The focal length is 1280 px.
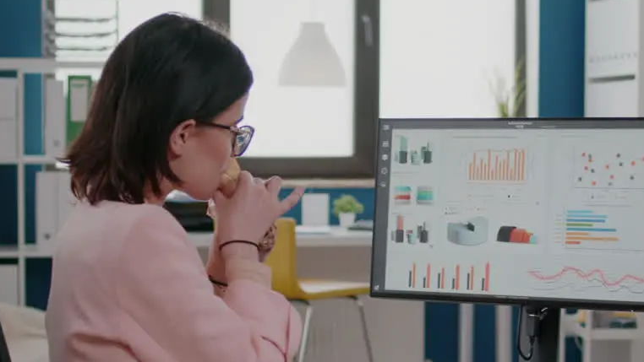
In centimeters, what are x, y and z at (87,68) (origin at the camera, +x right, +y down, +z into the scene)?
(-83, -40, 459)

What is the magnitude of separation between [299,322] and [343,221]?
365 cm

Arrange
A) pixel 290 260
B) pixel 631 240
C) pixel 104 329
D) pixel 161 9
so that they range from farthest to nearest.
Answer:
pixel 161 9, pixel 290 260, pixel 631 240, pixel 104 329

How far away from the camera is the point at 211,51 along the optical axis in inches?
59.8

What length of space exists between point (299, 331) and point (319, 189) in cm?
397

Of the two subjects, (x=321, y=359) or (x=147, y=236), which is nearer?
(x=147, y=236)

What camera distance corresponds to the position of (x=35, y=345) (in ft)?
14.2

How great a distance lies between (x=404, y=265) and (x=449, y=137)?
221 millimetres

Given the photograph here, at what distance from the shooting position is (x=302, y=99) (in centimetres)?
558

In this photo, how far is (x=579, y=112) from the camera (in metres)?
5.55

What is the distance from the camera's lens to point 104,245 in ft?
4.72

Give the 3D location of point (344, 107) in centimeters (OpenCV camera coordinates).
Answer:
(10, -32, 563)

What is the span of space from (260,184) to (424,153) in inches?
20.1

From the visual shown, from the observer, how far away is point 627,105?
502 centimetres

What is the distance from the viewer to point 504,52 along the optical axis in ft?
18.7

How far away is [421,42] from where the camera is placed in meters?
5.66

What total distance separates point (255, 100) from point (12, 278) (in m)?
1.41

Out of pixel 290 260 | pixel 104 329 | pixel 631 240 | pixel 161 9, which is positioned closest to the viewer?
pixel 104 329

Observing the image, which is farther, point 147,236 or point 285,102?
point 285,102

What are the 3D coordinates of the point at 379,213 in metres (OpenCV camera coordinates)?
(0.09, 0.05, 2.09)

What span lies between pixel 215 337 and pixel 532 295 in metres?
0.74

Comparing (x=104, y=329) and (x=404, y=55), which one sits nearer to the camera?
(x=104, y=329)

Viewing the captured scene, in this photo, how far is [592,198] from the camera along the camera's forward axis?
1.95 meters
